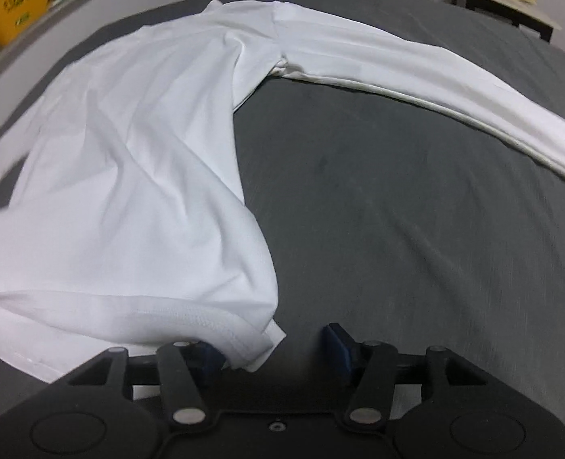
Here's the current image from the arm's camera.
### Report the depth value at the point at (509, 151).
~197 mm.

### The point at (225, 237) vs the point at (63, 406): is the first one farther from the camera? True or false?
True.

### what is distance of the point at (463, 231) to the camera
~173 mm.

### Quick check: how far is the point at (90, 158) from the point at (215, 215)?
~197 mm.

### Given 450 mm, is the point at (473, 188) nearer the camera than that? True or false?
True.

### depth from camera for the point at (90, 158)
~267 mm.

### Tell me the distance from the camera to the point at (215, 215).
~180 mm.

